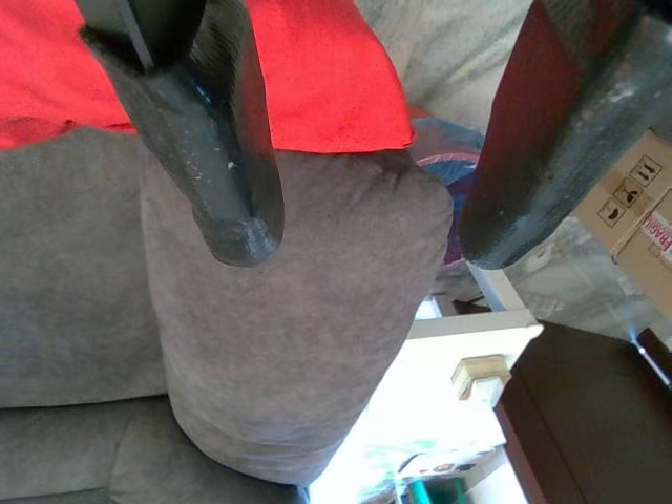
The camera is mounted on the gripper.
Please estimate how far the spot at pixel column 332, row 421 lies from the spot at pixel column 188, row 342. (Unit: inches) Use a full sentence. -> From the spot at pixel column 332, row 421 to the spot at pixel column 188, row 342 it is 8.5 inches.
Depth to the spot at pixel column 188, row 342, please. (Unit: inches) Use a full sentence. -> From the viewpoint of this photo, the spot at pixel column 188, row 342 is 16.6 inches away.
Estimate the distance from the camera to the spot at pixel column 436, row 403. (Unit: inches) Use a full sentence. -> The picture puts the spot at pixel column 436, row 403 at a depth of 40.7 inches.
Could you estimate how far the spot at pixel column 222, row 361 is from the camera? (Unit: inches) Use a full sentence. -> In this image, the depth of the spot at pixel column 222, row 361 is roughly 16.5 inches.
